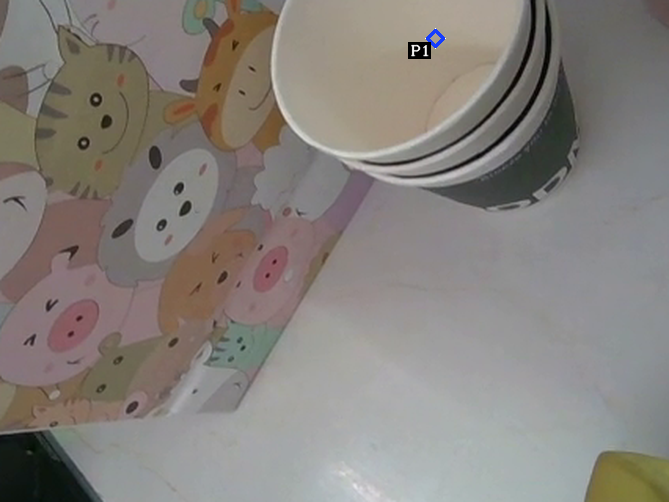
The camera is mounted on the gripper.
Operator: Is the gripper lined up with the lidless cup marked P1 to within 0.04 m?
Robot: no
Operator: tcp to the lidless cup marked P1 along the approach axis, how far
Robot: 0.196 m
